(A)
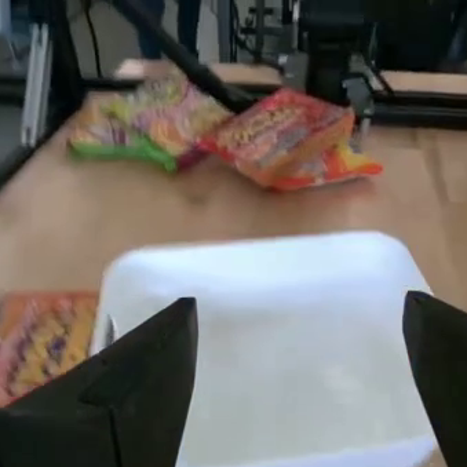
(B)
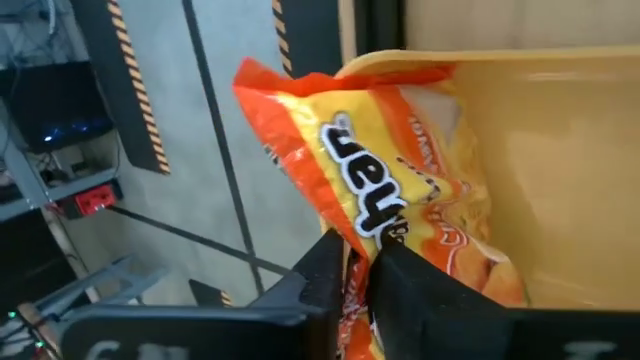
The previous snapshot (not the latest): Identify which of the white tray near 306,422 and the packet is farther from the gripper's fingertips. the packet
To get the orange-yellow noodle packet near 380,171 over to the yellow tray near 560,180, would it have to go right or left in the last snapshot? right
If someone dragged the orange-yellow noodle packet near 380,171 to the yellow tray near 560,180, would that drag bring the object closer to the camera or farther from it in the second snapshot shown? farther
